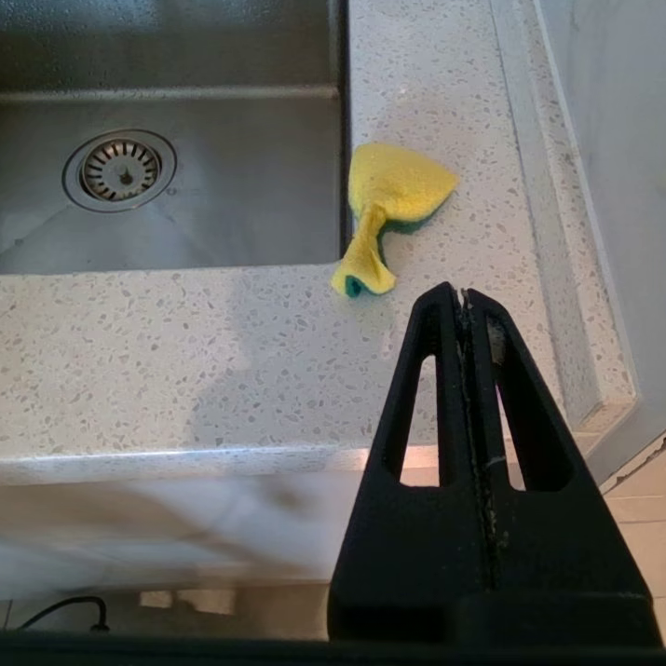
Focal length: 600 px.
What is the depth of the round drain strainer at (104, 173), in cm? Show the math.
Physical size ≈ 11.4 cm
Edge pixels: (63, 180), (175, 162)
Size in the image = √((175 - 63)² + (180 - 162)²) = 113 px
Depth = focal length · physical size / size in the image = 600 · 11.4 / 113 = 60.5 cm
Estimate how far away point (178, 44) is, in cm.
61.0
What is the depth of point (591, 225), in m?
0.25
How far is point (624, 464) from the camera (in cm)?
24.2
